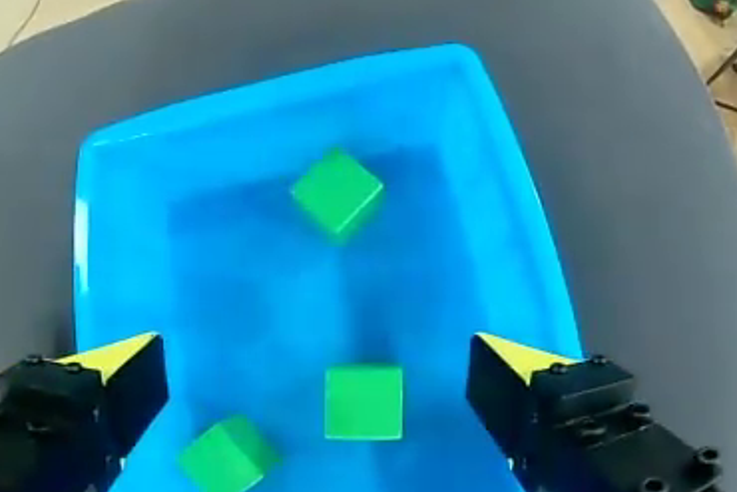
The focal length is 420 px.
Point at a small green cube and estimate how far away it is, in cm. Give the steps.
Location: (339, 192)
Edge pixels: (313, 166), (365, 218)
Span in pixels = sqrt((365 - 313)**2 + (218 - 166)**2) = 74 px
Real span ~ 3.2 cm
Distance from the camera = focal length * real span / span in pixels = 420 * 3.2 / 74 = 18.2 cm
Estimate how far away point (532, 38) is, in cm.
23.9
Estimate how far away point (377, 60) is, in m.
0.156
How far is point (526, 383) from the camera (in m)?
0.074
